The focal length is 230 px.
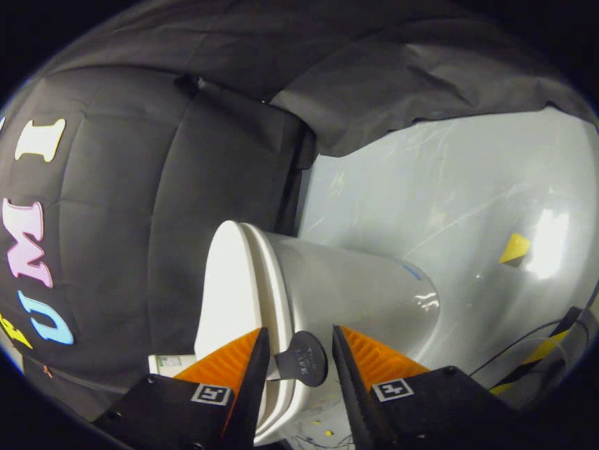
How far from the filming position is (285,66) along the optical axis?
52.5 centimetres

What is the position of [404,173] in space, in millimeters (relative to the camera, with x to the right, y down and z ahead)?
(239, -138, 471)

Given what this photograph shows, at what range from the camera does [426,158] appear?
418 millimetres

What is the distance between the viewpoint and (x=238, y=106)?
2.209 ft

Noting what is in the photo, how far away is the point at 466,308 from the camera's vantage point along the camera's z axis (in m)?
0.286

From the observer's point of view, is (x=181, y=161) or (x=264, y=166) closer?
(x=181, y=161)

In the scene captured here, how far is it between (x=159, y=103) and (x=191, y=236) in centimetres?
51.4

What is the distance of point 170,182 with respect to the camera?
0.591 m

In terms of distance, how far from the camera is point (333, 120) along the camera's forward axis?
2.176 feet

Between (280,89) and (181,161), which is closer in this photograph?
(181,161)

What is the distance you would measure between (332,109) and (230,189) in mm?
439

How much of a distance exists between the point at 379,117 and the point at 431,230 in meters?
0.385

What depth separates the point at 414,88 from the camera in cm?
39.1

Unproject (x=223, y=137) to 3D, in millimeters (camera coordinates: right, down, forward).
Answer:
(-243, -324, 652)

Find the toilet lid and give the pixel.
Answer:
(225, 283)

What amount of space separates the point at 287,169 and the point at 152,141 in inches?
19.12

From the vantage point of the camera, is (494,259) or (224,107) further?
(224,107)

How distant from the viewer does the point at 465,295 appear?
0.974 feet
